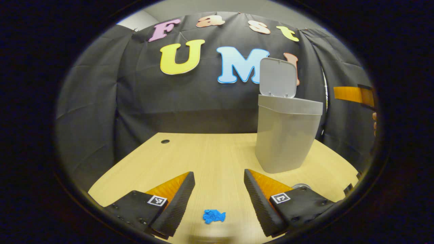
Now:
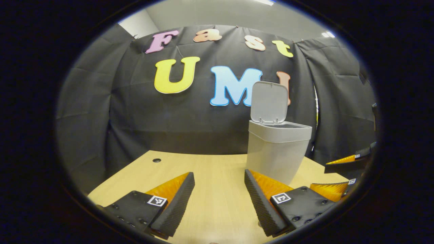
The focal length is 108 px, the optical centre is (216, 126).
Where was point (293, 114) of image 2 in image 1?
[302, 95]
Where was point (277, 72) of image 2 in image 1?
[284, 53]
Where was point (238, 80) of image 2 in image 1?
[245, 59]
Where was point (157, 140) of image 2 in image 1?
[165, 121]
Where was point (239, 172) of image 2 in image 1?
[249, 151]
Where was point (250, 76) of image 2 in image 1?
[257, 55]
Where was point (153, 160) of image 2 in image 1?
[161, 142]
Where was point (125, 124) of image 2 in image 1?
[133, 109]
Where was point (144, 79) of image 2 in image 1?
[150, 64]
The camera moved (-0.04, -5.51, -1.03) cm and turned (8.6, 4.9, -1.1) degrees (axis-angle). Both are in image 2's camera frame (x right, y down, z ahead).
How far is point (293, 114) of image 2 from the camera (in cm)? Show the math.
Same point in image 1: (302, 95)
Lens distortion: too large to triangulate
Depth by eye ≈ 74.7 cm
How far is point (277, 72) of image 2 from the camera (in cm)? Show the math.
Same point in image 1: (284, 53)
Lens distortion: too large to triangulate
Depth by eye ≈ 68.4 cm
